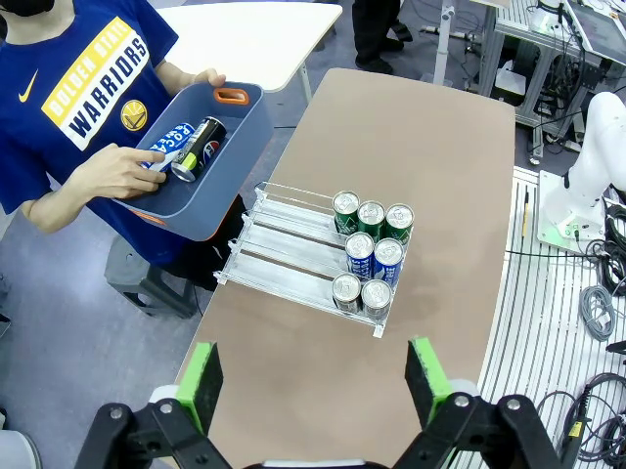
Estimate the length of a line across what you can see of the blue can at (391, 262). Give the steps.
True size ≈ 4.6 cm
Endpoints: (375, 262), (401, 262)
Apparent size = 401 - 375 = 26 px
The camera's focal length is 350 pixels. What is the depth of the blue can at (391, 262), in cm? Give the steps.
Depth = focal length * true size / apparent size = 350 * 4.6 / 26 = 61.9 cm
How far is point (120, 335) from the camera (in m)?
1.694
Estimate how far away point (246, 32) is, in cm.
123.7
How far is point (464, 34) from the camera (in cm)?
235.4
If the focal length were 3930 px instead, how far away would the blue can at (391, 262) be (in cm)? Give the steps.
Depth = focal length * true size / apparent size = 3930 * 4.6 / 26 = 695.3 cm
